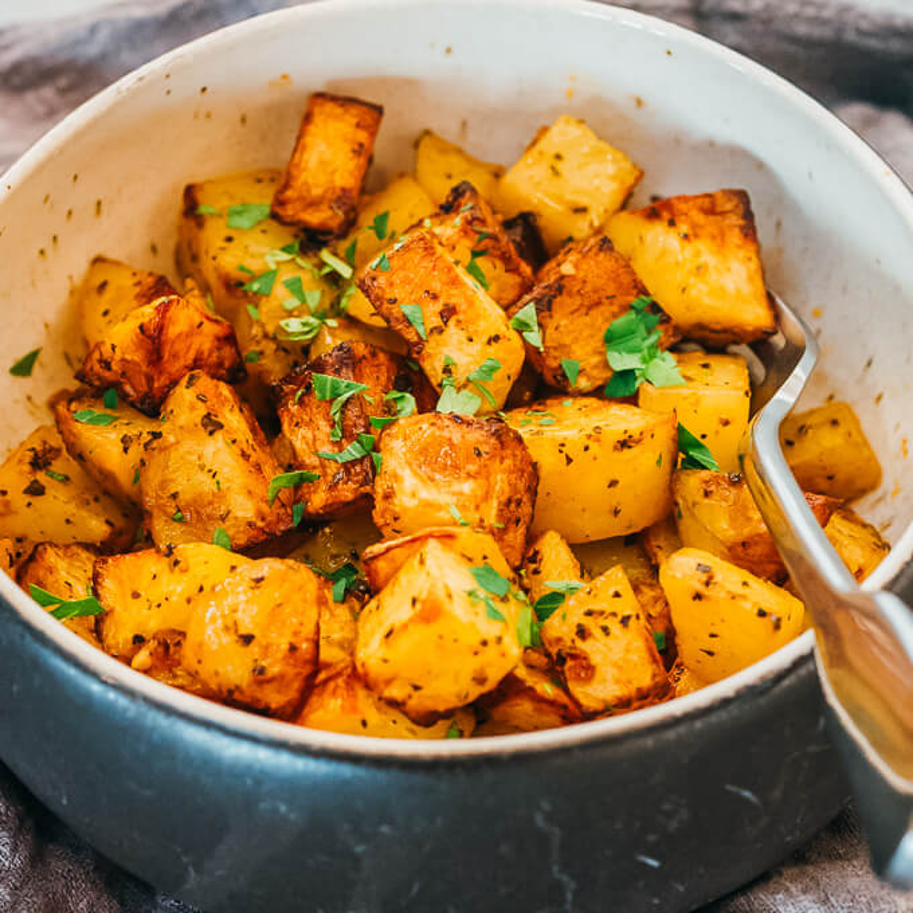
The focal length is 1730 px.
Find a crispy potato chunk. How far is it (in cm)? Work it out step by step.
Position in the image: (443, 316)
Edge pixels: (387, 253), (509, 390)
Span in pixels = √((509 − 387)² + (390 − 253)²) = 183 px
Real span ≈ 3.0 cm
Distance = focal length × real span ÷ span in pixels = 1730 × 3.0 ÷ 183 = 28.4 cm
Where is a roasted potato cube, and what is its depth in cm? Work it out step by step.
Position in the image: (438, 634)
Edge pixels: (381, 696), (496, 571)
Span in pixels = √((496 − 381)² + (696 − 571)²) = 170 px
Real span ≈ 2.3 cm
Distance = focal length × real span ÷ span in pixels = 1730 × 2.3 ÷ 170 = 23.4 cm
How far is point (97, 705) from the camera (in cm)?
22.6
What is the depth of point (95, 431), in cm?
28.2
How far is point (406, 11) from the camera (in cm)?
32.3
